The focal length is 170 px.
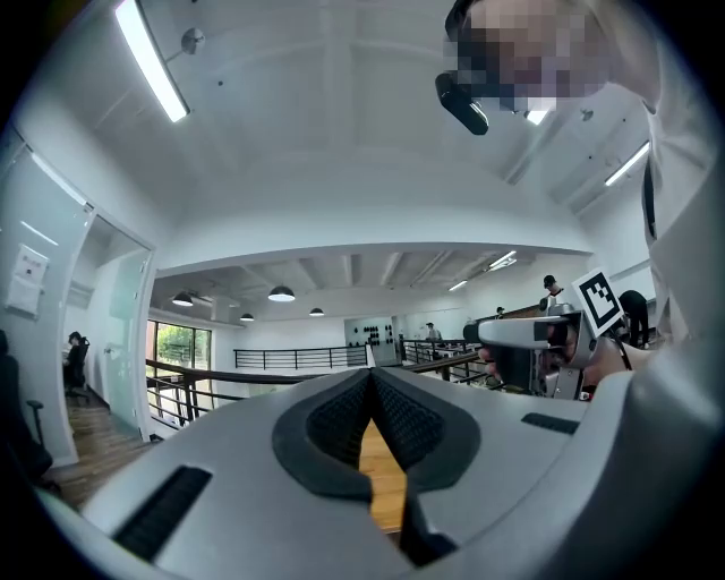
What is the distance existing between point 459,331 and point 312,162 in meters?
8.65

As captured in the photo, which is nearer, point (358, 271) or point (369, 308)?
point (358, 271)

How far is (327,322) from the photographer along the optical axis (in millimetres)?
7262

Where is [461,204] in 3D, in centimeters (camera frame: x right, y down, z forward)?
(125.2, -105.8, 187.8)

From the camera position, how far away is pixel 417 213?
1.78m

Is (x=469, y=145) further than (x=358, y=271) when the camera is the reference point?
No

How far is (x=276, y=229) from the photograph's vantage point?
1.65 meters

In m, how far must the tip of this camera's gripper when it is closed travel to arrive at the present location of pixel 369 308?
7.48

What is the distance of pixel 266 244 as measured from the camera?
1.60 metres

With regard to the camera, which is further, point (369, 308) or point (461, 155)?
point (369, 308)

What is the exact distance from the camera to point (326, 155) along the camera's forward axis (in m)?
2.00

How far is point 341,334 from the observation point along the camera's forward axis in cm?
721.2

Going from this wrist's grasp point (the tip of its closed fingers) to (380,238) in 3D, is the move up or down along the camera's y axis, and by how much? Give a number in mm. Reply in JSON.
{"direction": "up", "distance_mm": 542}

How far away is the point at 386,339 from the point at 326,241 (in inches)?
278.77

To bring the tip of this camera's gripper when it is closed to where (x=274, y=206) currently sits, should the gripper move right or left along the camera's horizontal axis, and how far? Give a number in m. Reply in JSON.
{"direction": "left", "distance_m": 1.028}

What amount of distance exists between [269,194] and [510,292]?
7593 millimetres

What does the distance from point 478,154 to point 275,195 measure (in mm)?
3067

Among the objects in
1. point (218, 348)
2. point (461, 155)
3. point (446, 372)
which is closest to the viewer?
point (446, 372)

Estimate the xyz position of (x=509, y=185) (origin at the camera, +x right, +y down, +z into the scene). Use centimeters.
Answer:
(250.8, -176.0, 214.1)

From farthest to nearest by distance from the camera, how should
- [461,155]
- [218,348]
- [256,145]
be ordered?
1. [218,348]
2. [461,155]
3. [256,145]

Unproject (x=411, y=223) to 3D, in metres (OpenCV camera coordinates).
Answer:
(0.521, -0.685, 1.735)

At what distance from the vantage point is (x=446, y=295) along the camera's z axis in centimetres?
793.7

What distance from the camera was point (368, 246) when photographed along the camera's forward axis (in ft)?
5.52

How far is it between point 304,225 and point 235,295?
20.882 ft

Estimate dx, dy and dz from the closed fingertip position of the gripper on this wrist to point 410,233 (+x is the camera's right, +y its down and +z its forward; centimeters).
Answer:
(48.5, -61.0, 158.9)

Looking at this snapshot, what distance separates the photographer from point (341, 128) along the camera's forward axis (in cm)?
172.9

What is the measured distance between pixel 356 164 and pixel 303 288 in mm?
5612
